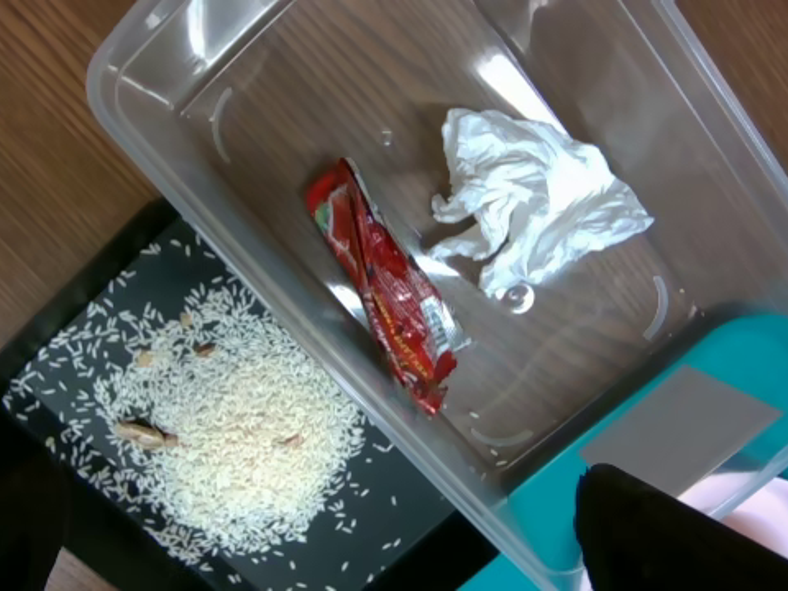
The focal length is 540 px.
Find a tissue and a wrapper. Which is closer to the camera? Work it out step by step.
Tissue: at (539, 207), depth ≈ 24.6 cm
Wrapper: at (384, 288), depth ≈ 27.6 cm
Depths: 24.6 < 27.6
Closer to the camera: tissue
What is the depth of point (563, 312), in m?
0.317
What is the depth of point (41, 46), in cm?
27.2
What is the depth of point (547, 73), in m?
0.285
